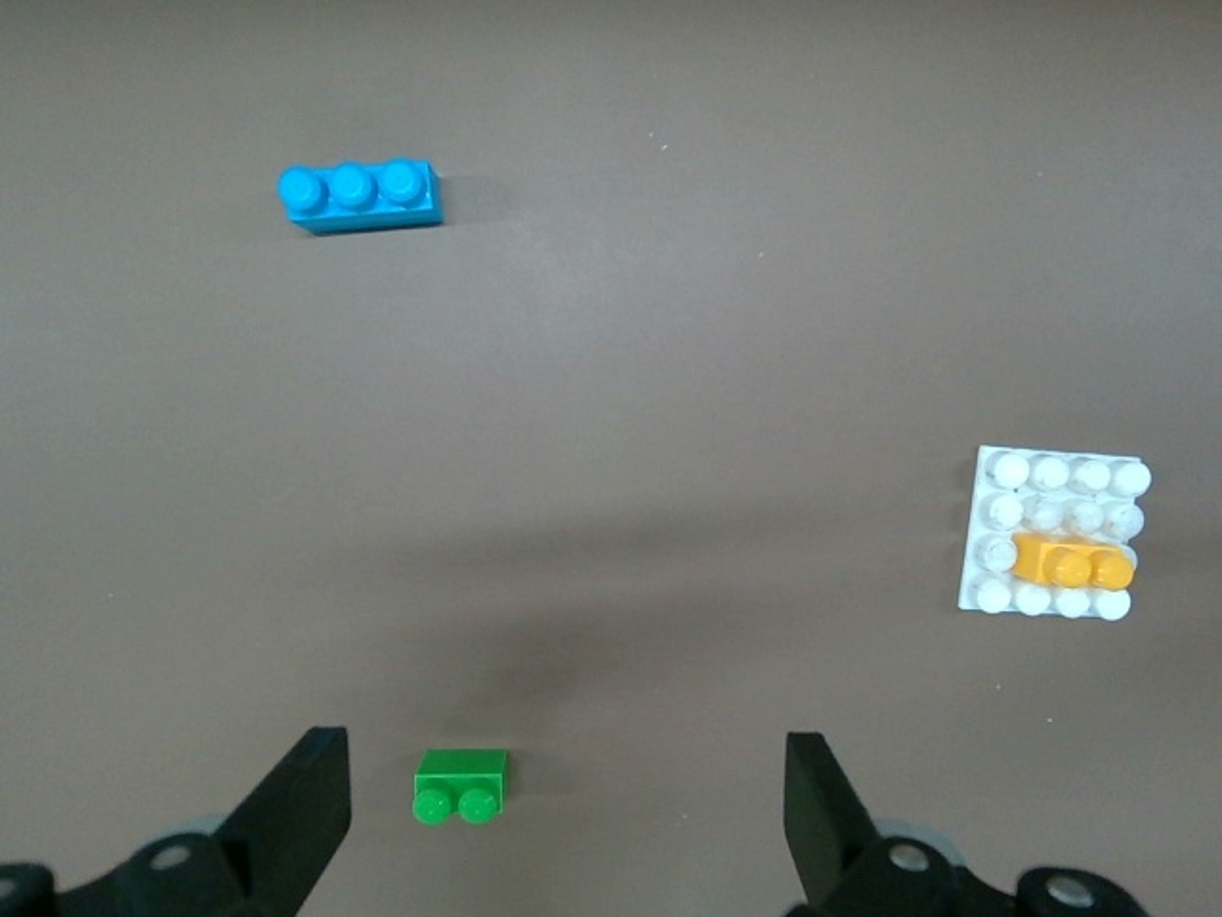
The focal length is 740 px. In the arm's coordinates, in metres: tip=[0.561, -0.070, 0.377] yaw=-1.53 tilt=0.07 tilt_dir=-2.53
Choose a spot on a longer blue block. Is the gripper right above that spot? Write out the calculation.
Longer blue block: at (384, 195)
Where the gripper would land: (583, 475)
Gap right in the picture ≈ -0.123 m
Gap up in the picture ≈ 0.191 m
Picture right, in the arm's axes = (cos(yaw), sin(yaw)) = (cos(-1.53), sin(-1.53)) = (0.041, -0.999)
Picture up, in the arm's axes = (-sin(yaw), cos(yaw)) = (0.999, 0.041)
Move = gap right × picture right + gap up × picture up = -0.123 × (0.041, -0.999) + 0.191 × (0.999, 0.041) = (0.186, 0.131) m
Goal = tip + move = (0.561, -0.070) + (0.186, 0.131) = (0.747, 0.061) m
Length of the move = √(0.186² + 0.131²) = 0.228 m
Lined up (within 0.02 m)? 0.228 ≥ 0.02, so no
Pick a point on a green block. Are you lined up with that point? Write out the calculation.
Green block: at (464, 782)
Where the gripper would land: (583, 475)
Gap right in the picture ≈ -0.090 m
Gap up in the picture ≈ -0.211 m
Picture right, in the arm's axes = (cos(yaw), sin(yaw)) = (cos(-1.53), sin(-1.53)) = (0.041, -0.999)
Picture up, in the arm's axes = (-sin(yaw), cos(yaw)) = (0.999, 0.041)
Move = gap right × picture right + gap up × picture up = -0.090 × (0.041, -0.999) + (-0.211) × (0.999, 0.041) = (-0.214, 0.081) m
Goal = tip + move = (0.561, -0.070) + (-0.214, 0.081) = (0.347, 0.011) m
Length of the move = √((-0.214)² + 0.081²) = 0.229 m
Lined up (within 0.02 m)? 0.229 ≥ 0.02, so no
